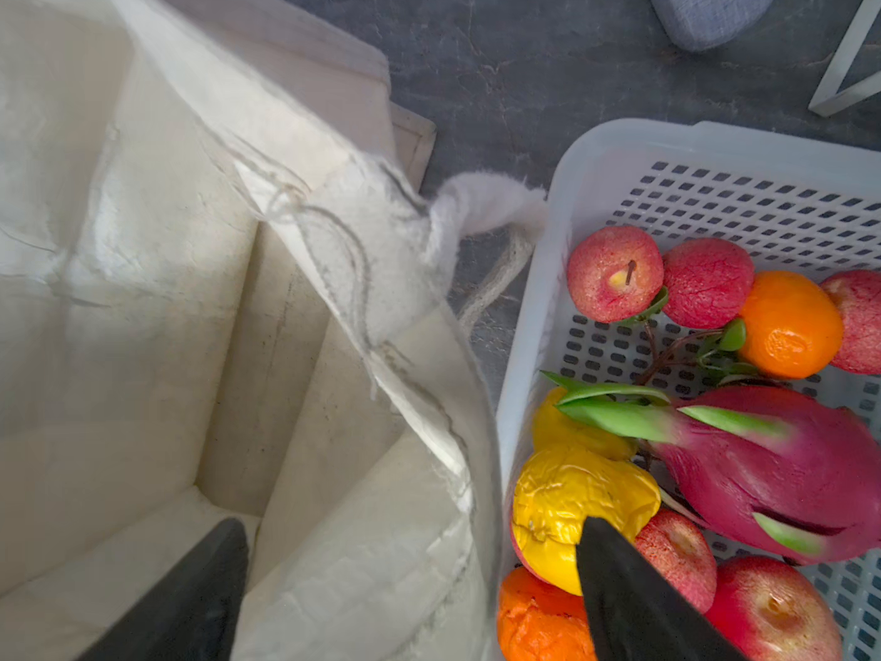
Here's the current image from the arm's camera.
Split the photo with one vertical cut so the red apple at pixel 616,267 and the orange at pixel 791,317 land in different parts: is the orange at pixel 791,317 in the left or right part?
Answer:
right
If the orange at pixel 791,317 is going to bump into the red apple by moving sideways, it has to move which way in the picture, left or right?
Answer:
left
